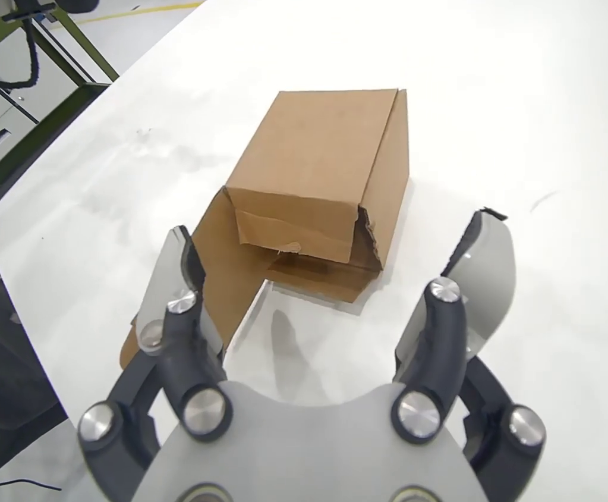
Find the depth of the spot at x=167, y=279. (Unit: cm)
~10 cm
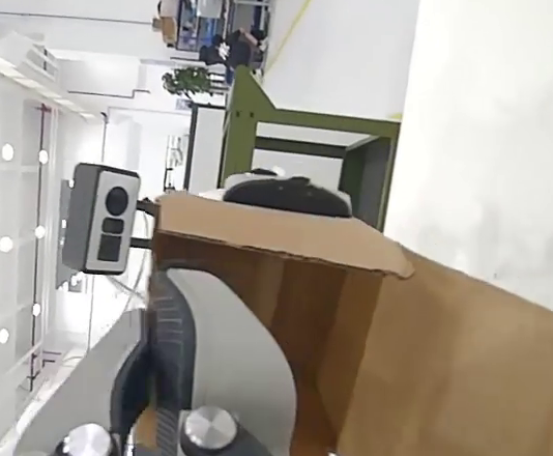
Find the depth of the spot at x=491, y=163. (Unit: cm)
~42 cm
